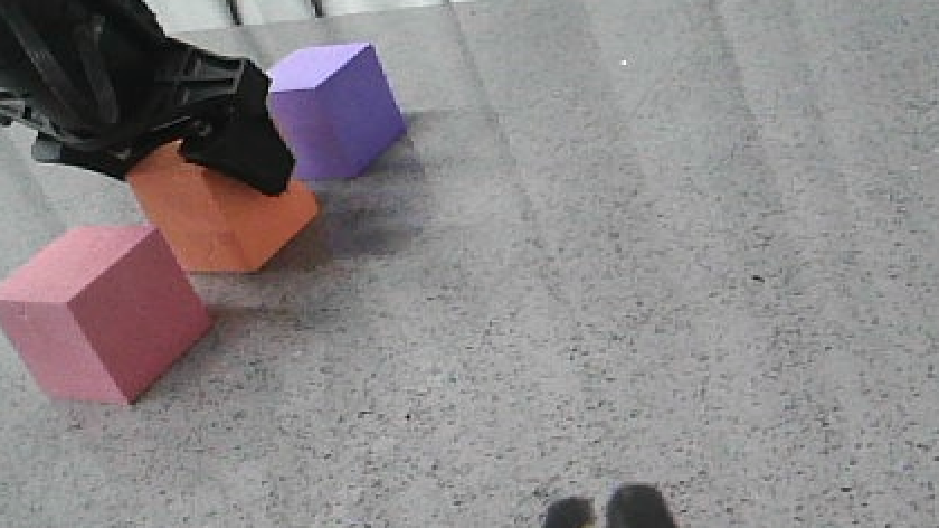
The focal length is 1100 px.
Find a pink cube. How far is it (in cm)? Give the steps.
Position in the image: (101, 312)
Endpoints: (28, 364), (177, 265)
Apparent span = √((177 − 28)² + (364 − 265)²) = 179 px
Real span ≈ 8.0 cm
Depth = focal length × real span ÷ apparent span = 1100 × 8.0 ÷ 179 = 49.2 cm
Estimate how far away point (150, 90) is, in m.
0.51
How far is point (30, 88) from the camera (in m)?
0.47
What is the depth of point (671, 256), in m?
0.48
